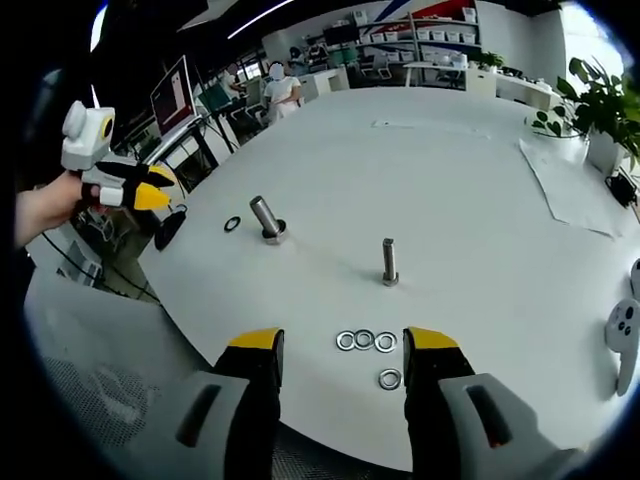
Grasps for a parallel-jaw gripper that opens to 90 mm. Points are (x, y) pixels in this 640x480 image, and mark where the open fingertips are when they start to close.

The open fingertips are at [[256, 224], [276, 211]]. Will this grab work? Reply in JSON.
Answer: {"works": true}

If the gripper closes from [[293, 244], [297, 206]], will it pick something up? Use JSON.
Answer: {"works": false, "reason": "misses"}

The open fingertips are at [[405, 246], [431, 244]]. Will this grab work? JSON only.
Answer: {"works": false, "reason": "misses"}

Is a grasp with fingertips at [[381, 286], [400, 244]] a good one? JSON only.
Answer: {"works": true}

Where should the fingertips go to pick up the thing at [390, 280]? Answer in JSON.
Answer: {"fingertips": [[378, 276], [399, 251]]}

